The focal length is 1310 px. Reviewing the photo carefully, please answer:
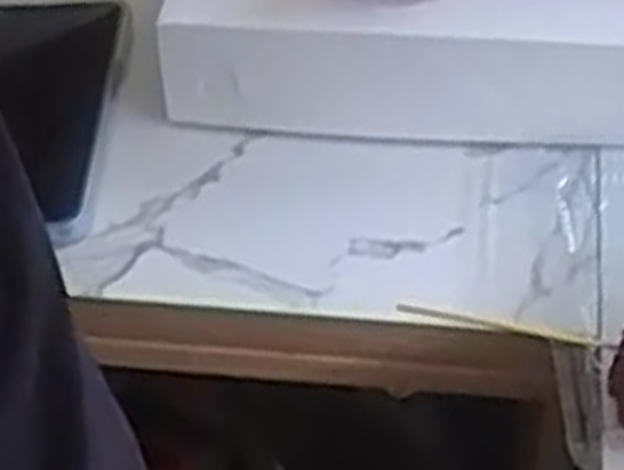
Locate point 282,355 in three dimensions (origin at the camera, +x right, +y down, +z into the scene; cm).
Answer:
(-1.3, 5.2, 57.6)

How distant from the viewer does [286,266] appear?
575 mm

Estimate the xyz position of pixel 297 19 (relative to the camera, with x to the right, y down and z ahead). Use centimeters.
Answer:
(-0.7, -9.9, 59.9)

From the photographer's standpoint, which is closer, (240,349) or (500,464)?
(240,349)

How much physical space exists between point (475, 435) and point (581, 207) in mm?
460

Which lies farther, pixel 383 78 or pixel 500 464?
pixel 500 464

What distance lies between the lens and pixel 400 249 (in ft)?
1.900

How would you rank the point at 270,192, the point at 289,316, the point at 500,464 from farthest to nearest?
the point at 500,464
the point at 270,192
the point at 289,316

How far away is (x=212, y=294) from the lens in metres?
0.568

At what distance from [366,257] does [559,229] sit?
87mm

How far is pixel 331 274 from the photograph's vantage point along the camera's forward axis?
0.567 meters

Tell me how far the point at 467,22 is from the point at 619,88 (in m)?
0.077

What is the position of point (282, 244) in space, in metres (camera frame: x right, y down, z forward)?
(-0.013, 0.004, 0.592)

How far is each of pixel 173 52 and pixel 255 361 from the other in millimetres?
149

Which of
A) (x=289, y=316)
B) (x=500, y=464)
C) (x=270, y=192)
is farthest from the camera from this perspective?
(x=500, y=464)

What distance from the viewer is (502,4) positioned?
1.973 ft

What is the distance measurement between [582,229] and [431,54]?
0.351 ft

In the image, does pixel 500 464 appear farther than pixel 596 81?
Yes

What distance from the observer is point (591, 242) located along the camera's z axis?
57.4cm

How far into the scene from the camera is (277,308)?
56.2 cm

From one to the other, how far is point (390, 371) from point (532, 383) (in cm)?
6.2

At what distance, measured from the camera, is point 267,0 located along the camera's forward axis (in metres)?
0.600

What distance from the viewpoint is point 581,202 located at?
0.585m
